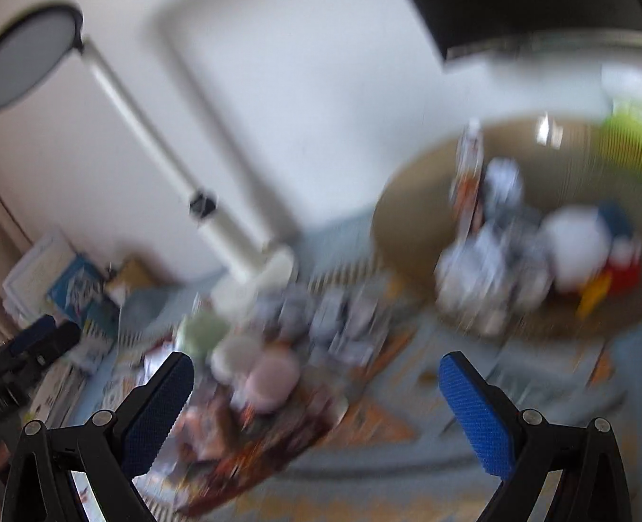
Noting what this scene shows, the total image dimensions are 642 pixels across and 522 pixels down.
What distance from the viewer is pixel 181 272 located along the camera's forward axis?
0.498 metres

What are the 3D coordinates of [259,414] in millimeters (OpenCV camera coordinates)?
(-47, 120, 202)

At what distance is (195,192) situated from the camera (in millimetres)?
325

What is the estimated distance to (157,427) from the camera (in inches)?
2.80

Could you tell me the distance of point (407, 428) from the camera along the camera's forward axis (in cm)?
16.4

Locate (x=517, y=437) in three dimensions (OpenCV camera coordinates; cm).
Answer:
(5.2, 4.7, 5.3)

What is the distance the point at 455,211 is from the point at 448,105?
0.407 feet

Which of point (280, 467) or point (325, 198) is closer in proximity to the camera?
point (280, 467)

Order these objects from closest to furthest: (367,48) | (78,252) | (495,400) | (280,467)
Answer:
(495,400), (280,467), (367,48), (78,252)

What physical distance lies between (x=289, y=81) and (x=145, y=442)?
330mm

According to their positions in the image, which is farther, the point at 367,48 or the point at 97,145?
the point at 97,145

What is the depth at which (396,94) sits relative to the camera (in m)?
0.271

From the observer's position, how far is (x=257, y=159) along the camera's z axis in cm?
34.6

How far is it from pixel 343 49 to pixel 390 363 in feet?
0.992

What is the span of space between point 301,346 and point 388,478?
0.139 meters

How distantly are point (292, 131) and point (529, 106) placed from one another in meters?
0.292

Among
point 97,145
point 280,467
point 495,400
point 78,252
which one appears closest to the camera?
point 495,400

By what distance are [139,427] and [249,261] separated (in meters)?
0.318

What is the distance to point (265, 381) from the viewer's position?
0.201m

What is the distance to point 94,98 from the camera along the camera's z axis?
0.286 metres

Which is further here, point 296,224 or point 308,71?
point 296,224

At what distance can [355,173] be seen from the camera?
34.3 cm

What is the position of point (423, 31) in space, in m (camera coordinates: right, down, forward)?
(0.107, -0.236, 0.217)
